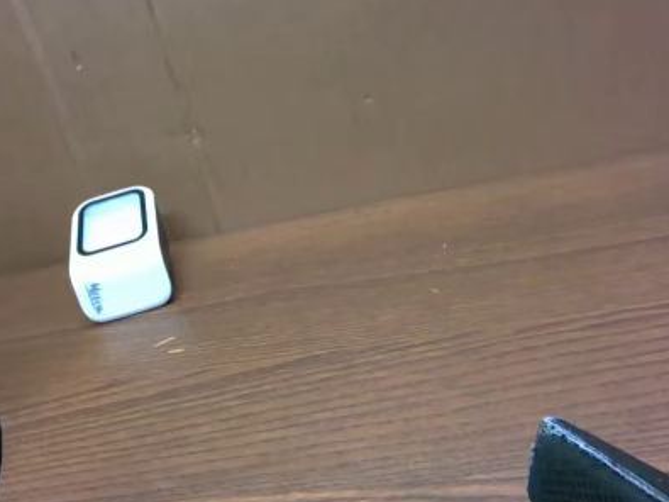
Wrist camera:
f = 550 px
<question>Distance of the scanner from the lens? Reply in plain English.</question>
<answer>51.8 centimetres or so.</answer>
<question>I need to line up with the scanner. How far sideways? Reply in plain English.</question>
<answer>Around 13.8 centimetres to the left.</answer>
